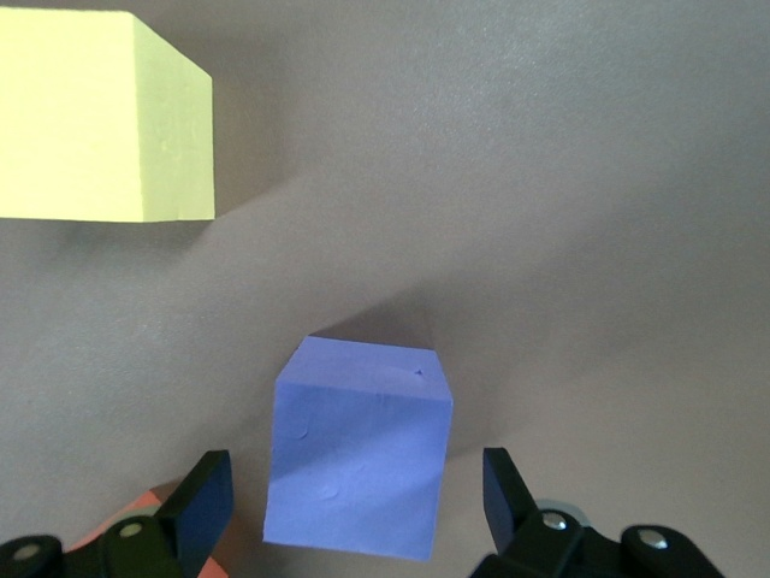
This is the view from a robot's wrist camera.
Putting the yellow block near <108, 139> into the spot the purple block near <362, 418> currently occupies means moving it which way in the image, right or left?
(A) left
(B) right
(B)
With y pointing up, when moving the mouse from the purple block near <362, 418> to the yellow block near <108, 139>, is the vertical offset negative or positive?
(A) negative
(B) positive
(B)
Would a line sliding down from the top of the photo reach the purple block near <362, 418> before the yellow block near <108, 139>?
(A) yes
(B) no
(B)
Asked which side of the purple block near <362, 418> the yellow block near <108, 139> is on, which answer would be the truth, right or left?
(A) left
(B) right
(A)
